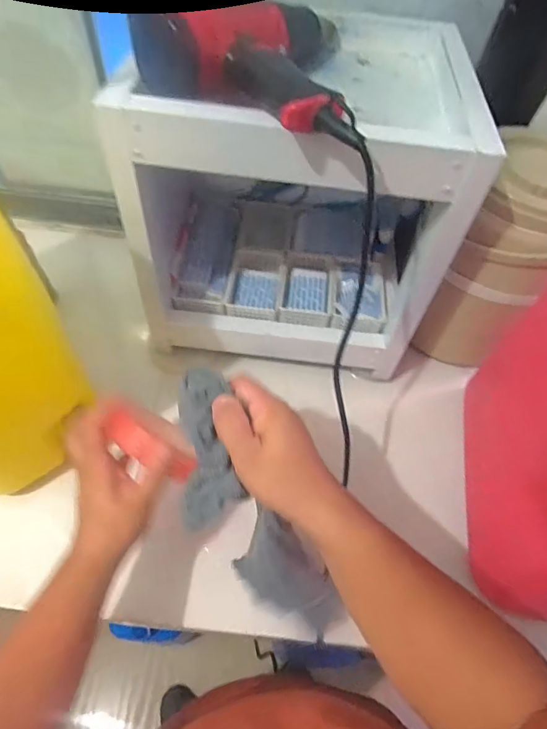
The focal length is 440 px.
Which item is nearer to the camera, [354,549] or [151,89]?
[354,549]

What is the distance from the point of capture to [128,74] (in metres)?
0.405

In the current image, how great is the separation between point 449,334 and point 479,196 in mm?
263

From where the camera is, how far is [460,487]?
56.3cm

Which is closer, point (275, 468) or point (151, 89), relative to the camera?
point (275, 468)

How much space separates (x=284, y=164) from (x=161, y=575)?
541 mm

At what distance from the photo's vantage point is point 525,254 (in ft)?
1.669

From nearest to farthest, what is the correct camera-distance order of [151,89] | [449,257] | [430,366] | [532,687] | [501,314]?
[532,687] → [151,89] → [449,257] → [501,314] → [430,366]

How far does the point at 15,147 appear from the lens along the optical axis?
676mm

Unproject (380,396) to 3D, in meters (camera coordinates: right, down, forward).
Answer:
(0.162, 0.048, 0.663)

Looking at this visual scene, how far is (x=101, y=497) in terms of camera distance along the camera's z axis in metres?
0.398

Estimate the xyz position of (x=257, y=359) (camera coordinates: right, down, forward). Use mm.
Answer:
(-23, -8, 650)

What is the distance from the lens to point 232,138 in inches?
15.71

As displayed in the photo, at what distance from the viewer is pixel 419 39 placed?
1.810 ft

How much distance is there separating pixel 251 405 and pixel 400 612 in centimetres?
18.9

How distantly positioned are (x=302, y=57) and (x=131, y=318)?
442 mm

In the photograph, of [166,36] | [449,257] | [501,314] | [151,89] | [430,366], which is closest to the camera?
[166,36]

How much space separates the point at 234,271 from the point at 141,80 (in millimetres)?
288

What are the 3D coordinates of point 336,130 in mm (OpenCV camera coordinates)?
(49, -181, 339)

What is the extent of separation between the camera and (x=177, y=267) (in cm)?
63.6

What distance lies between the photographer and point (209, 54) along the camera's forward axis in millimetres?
380

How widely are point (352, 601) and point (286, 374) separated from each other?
0.353 meters

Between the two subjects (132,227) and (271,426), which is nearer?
(271,426)
